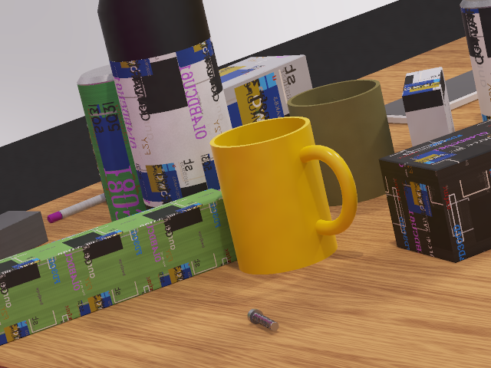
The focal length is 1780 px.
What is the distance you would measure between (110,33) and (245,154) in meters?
0.153

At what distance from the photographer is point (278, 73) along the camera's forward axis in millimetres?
1553

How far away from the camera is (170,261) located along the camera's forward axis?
124.0 centimetres

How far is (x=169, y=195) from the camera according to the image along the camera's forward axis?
128.8 centimetres

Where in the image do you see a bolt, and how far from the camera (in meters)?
[261, 320], 1.102 meters

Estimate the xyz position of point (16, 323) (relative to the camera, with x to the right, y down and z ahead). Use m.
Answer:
(-0.154, 0.093, 1.196)

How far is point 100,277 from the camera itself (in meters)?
1.218

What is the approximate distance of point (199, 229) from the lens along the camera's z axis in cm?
124.6

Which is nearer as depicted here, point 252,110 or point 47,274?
point 47,274

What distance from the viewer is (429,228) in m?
1.161

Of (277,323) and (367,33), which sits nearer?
(277,323)

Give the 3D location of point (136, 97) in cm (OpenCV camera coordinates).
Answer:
(-7.8, -6.2, 127.4)

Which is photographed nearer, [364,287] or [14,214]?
[364,287]

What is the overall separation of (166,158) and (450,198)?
9.31 inches

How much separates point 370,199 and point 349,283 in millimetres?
195

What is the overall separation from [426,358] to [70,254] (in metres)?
0.310

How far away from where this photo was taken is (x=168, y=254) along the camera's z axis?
1.239 meters

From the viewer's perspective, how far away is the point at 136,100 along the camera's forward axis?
127.5 centimetres
